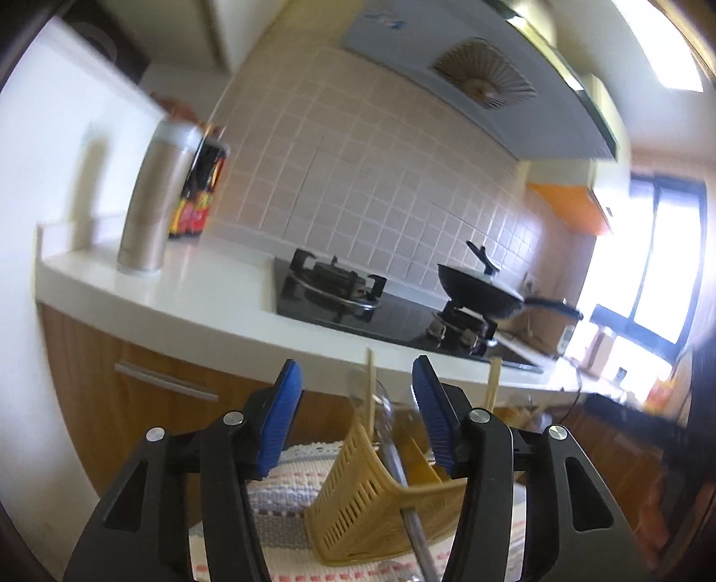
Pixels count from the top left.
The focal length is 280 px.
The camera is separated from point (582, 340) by 1.216 m.
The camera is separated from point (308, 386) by 0.301 m.
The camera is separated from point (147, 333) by 0.230 m.
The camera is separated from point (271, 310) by 0.361 m.
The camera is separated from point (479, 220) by 1.005 m.
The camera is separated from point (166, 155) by 0.240 m.
